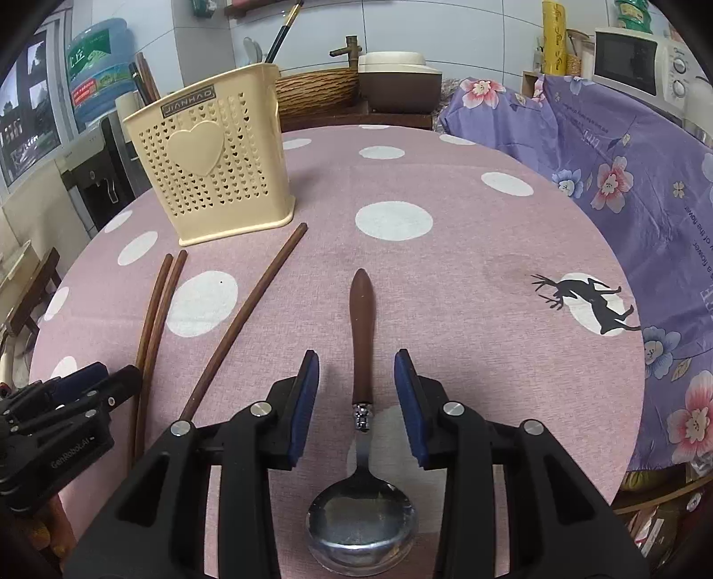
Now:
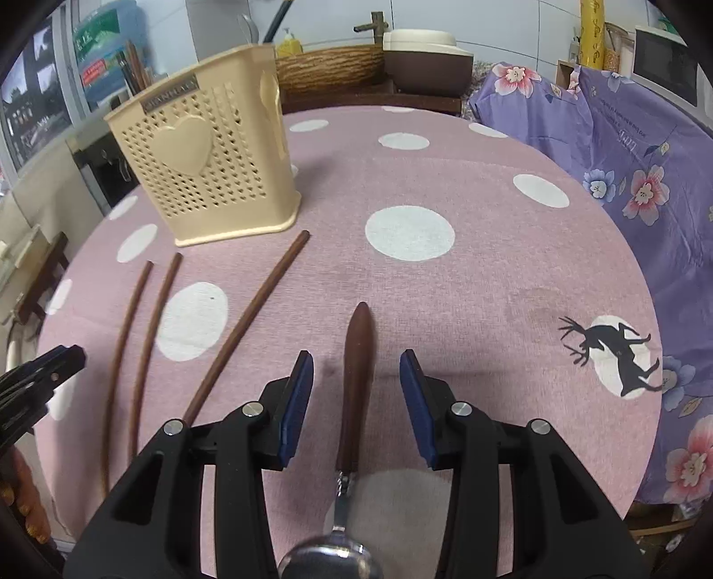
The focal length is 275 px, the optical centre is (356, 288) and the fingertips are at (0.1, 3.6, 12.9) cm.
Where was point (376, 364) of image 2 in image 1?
[377, 317]
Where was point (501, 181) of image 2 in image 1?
[471, 178]
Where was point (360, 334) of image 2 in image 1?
[363, 288]
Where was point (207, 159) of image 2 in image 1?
[217, 160]
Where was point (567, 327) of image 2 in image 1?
[540, 281]
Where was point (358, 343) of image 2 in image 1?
[361, 295]
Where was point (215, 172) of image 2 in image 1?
[224, 172]
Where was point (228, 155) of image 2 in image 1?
[237, 156]
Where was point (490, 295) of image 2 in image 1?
[468, 261]
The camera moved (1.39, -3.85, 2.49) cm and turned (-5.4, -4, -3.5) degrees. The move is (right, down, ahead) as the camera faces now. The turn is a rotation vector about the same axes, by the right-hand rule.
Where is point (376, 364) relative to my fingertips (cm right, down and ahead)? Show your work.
Match in image 1: (377, 317)
Lens distortion: small
With the camera's turn undone = (377, 317) rotated by (5.4, 4, 3.5) degrees = (395, 293)
Shift in y = 293 - 364 = -71 px
Pixels from centre = 293 - 288 = 5 px
Depth = (focal length · move down - pixels from centre · move ahead) / shift = (275 · (-3.85) - 5 · 2.49) / (-71) = (-1058.75 - 12.45) / (-71) = -1071.2 / (-71) = 15.1 cm
Right of the camera = (x - centre x) · depth / focal length = (376 - 356) · 15.1 / 275 = 1.1 cm
Down from the camera = (y - centre y) · depth / focal length = (364 - 288) · 15.1 / 275 = 4.2 cm
From the fingertips = (right, down, depth) - fingertips = (1.1, 4.2, 15.1) - (0.1, 3.6, 12.9) = (1.0, 0.6, 2.2) cm
Between the fingers? no
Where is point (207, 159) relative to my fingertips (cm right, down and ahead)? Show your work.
Match in image 1: (217, 160)
Lens distortion: too large to triangulate
Depth by eye ≈ 16.9 cm
Right of the camera ≈ -11.3 cm
Down from the camera ≈ -9.8 cm
From the fingertips = (right, down, depth) - fingertips = (-11.3, -9.8, 16.9) - (0.1, 3.6, 12.9) = (-11.4, -13.4, 4.0) cm
Between the fingers? no
